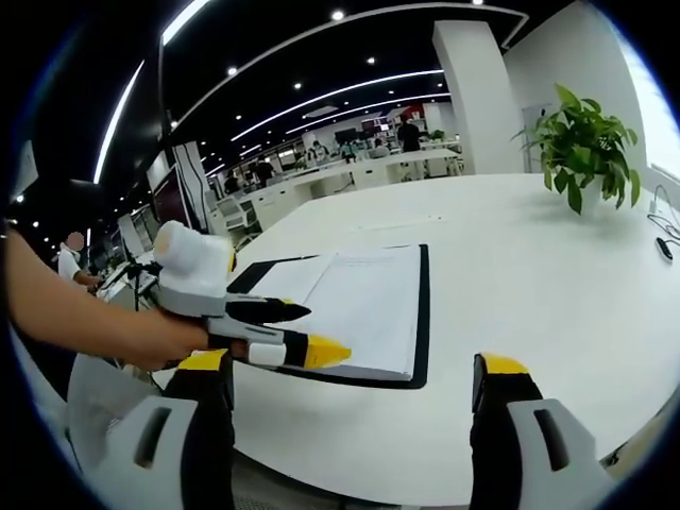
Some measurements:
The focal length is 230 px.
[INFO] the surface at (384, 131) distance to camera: 178.1 inches
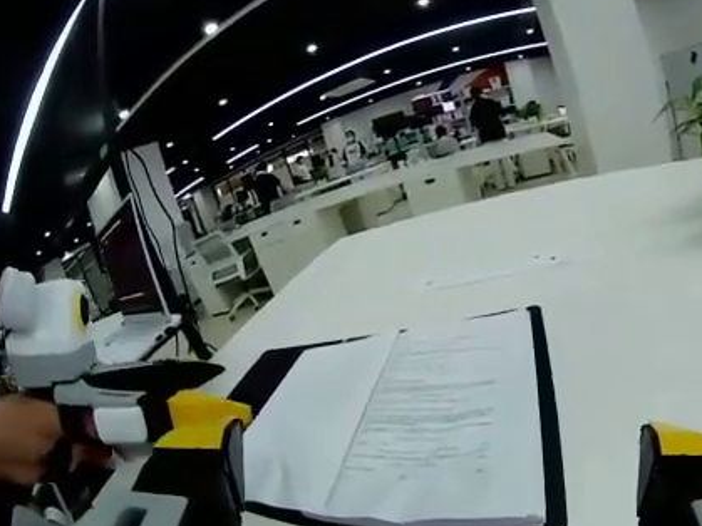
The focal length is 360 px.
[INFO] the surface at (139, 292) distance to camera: 25.8 inches
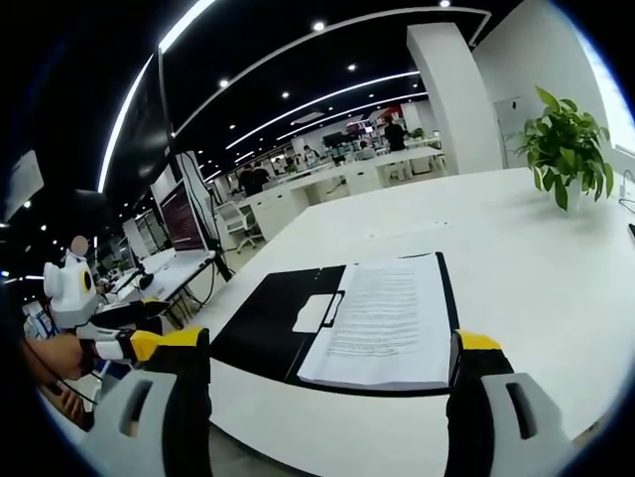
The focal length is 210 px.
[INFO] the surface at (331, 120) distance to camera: 225.2 inches
